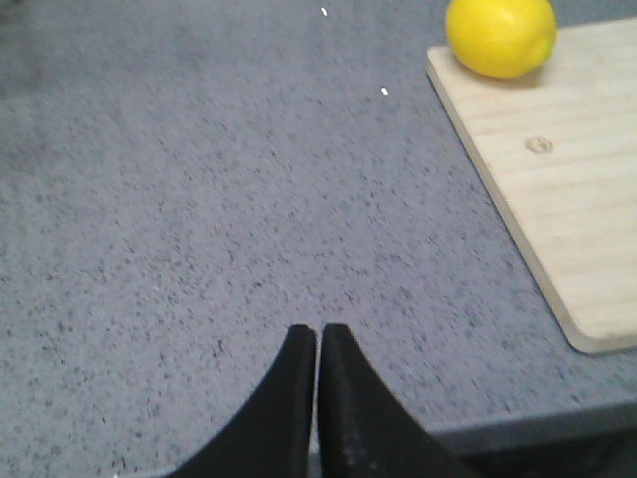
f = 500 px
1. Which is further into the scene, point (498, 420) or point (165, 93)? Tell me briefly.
Of point (498, 420) and point (165, 93), the more distant from the viewpoint is point (165, 93).
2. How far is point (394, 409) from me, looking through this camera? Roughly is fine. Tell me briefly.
The estimated depth of point (394, 409) from the camera is 8 cm.
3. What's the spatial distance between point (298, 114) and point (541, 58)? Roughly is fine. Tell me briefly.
A straight line from point (298, 114) to point (541, 58) would be 19 cm long.
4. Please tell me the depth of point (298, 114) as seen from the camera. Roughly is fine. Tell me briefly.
Looking through the camera, point (298, 114) is about 42 cm away.
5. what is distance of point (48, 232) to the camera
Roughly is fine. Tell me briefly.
Seen from the camera, point (48, 232) lies at a depth of 35 cm.
